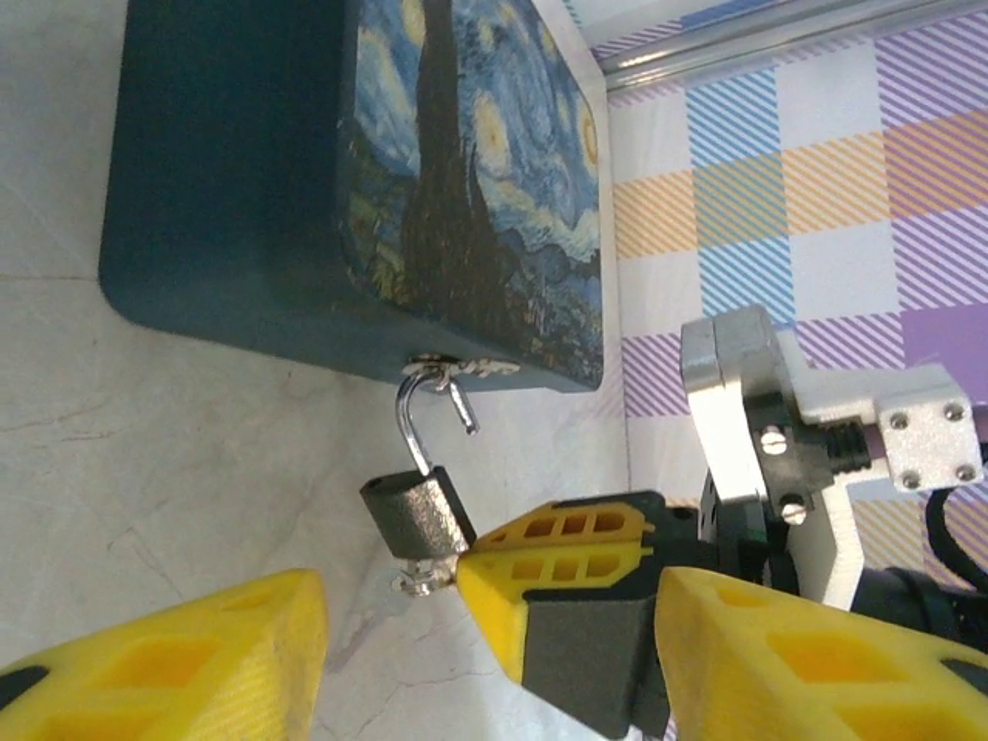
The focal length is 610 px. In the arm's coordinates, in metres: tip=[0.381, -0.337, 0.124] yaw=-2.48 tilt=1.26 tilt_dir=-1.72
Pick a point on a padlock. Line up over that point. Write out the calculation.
Padlock: at (417, 510)
Going straight down, the gripper lands at: (76, 582)
Error right in the picture ≈ 0.080 m
Error up in the picture ≈ 0.018 m
Picture right, in the arm's axes = (cos(yaw), sin(yaw)) = (cos(-2.48), sin(-2.48)) = (-0.789, -0.614)
Picture up, in the arm's axes = (-sin(yaw), cos(yaw)) = (0.614, -0.789)
Move = error right · picture right + error up · picture up = 0.080 · (-0.789, -0.614) + 0.018 · (0.614, -0.789) = (-0.052, -0.063) m
New position = tip + move = (0.381, -0.337) + (-0.052, -0.063) = (0.329, -0.400) m
Distance to move = √((-0.052)² + (-0.063)²) = 0.082 m
Already lined up (within 0.02 m)? 0.082 ≥ 0.02, so no
